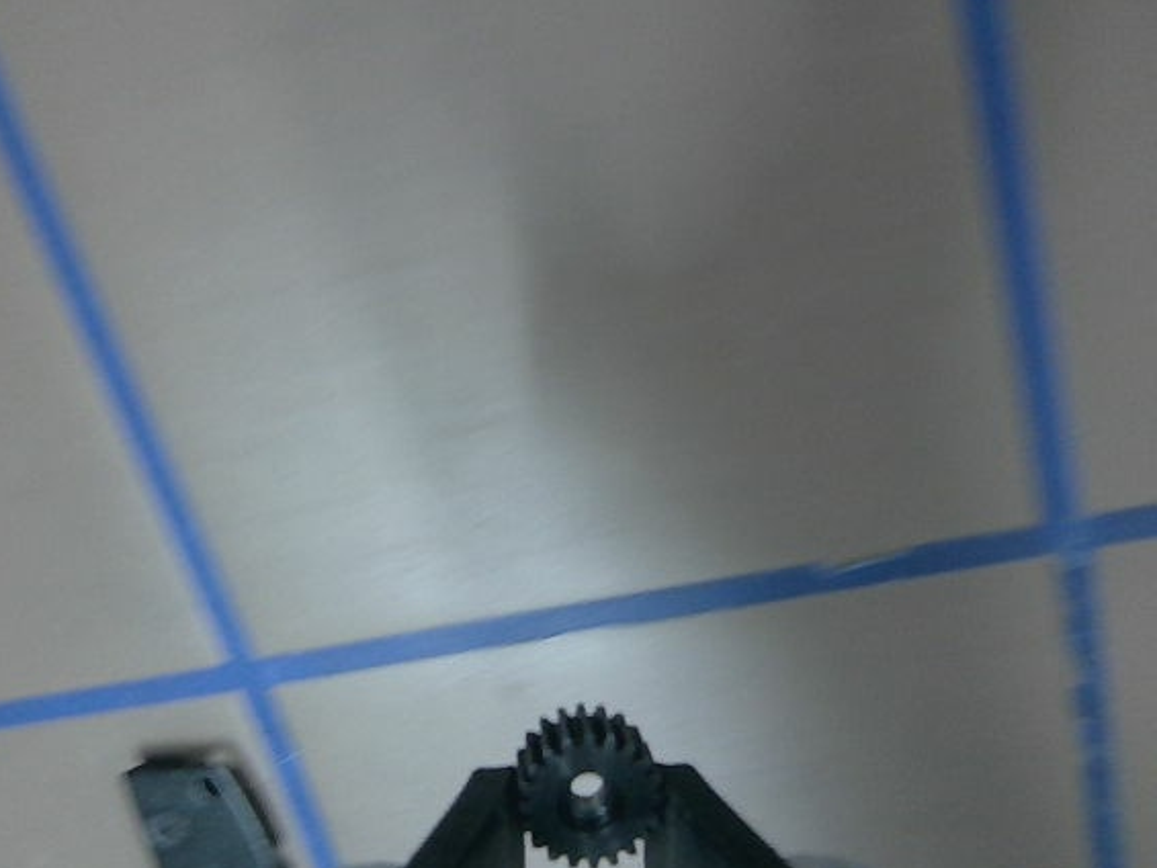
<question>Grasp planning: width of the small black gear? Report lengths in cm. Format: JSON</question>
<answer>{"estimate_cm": 2.2}</answer>
